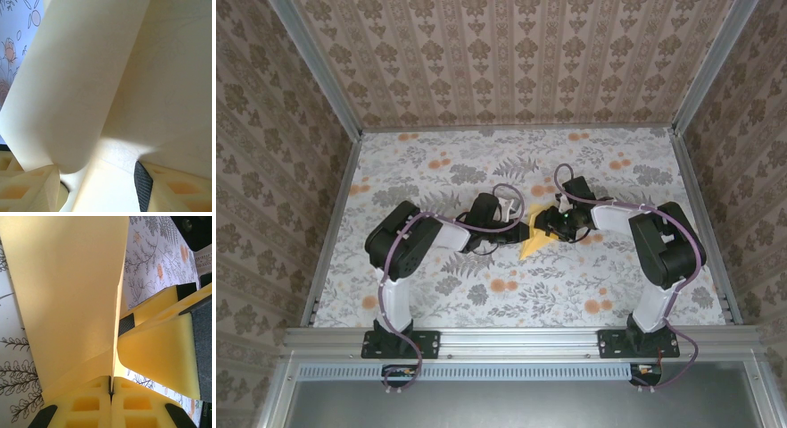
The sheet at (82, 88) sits 7.9 centimetres from the camera.
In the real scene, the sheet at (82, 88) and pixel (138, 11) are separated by 3.9 centimetres, point to point.
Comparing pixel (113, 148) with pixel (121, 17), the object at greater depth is pixel (113, 148).
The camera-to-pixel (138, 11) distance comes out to 6.7 centimetres.
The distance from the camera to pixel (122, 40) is 7.2 centimetres.
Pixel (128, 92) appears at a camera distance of 8.4 centimetres.
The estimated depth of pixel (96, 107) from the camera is 8.5 centimetres.
